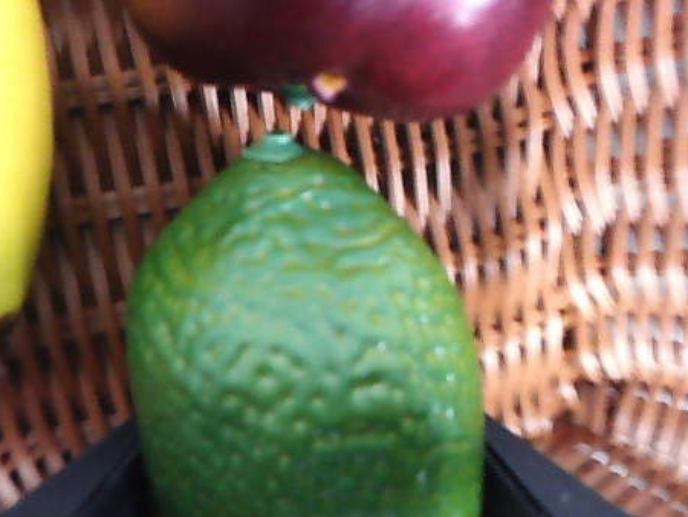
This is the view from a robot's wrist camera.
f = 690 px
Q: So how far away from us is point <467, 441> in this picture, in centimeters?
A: 9.0 cm
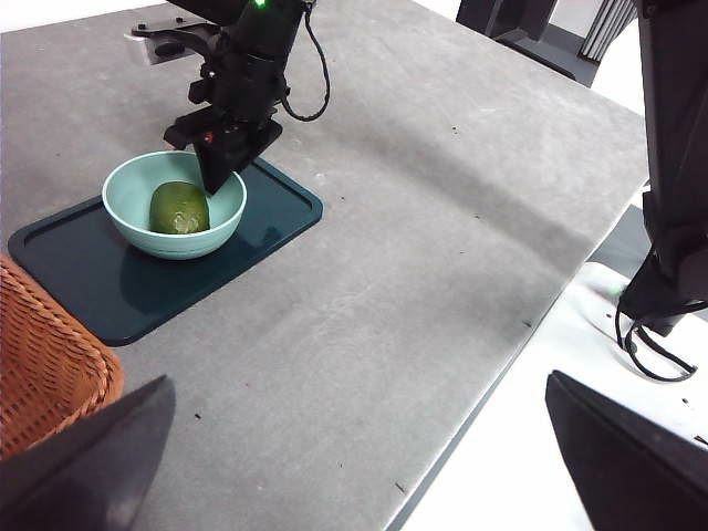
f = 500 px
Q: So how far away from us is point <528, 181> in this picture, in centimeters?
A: 68.5 cm
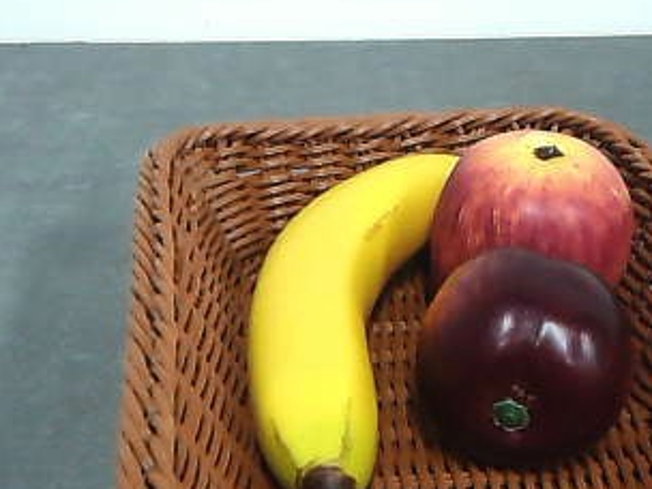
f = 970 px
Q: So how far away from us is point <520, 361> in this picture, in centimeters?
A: 27.3 cm
